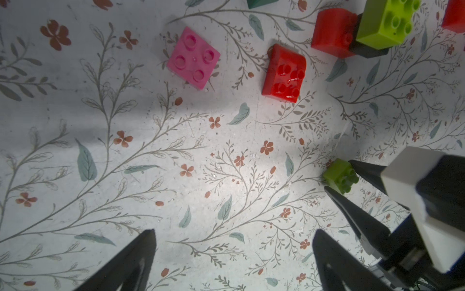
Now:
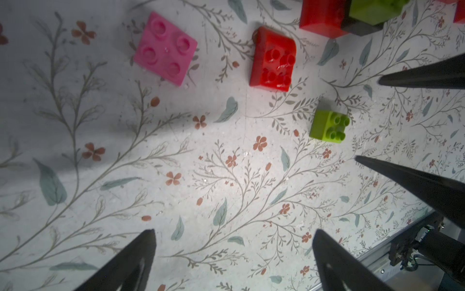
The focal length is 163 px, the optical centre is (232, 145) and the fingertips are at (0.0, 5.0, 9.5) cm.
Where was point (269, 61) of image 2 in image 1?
[280, 74]
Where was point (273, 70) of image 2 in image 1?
[284, 82]
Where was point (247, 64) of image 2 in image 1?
[261, 75]
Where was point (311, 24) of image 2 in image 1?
[322, 45]
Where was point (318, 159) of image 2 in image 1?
[321, 169]
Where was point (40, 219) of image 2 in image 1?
[73, 192]
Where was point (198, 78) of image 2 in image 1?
[217, 84]
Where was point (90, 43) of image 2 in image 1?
[132, 48]
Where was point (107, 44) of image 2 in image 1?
[145, 50]
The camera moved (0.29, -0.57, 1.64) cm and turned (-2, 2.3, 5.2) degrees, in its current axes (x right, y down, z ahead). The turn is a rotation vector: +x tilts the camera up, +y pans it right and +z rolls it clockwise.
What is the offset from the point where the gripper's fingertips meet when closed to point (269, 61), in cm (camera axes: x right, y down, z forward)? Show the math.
Same point in image 1: (280, 74)
Lens distortion: small
With the camera's turn undone = (280, 74) rotated by (2, -2.3, -5.2) degrees = (267, 64)
Shift in y = 64 - 61 = 3 px, too small to triangulate
Depth ≈ 13.4 cm
Right of the camera ≈ 3.0 cm
Down from the camera ≈ -6.5 cm
Offset = (right, down, depth) - fingertips = (3.0, -6.5, 13.4) - (0.0, 5.0, 9.5) = (3.0, -11.5, 3.9) cm
Would the fingertips close on that exact spot? no
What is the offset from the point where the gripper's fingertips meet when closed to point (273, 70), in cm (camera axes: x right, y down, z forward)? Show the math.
Same point in image 1: (284, 82)
Lens distortion: small
With the camera's turn undone = (284, 82) rotated by (2, -2.3, -5.2) degrees = (271, 72)
Shift in x = 271 - 273 = -2 px, too small to triangulate
Depth ≈ 13.8 cm
Right of the camera ≈ 3.5 cm
Down from the camera ≈ -5.9 cm
Offset = (right, down, depth) - fingertips = (3.5, -5.9, 13.8) - (0.0, 5.0, 9.5) = (3.5, -10.9, 4.3) cm
Would the fingertips close on that exact spot? no
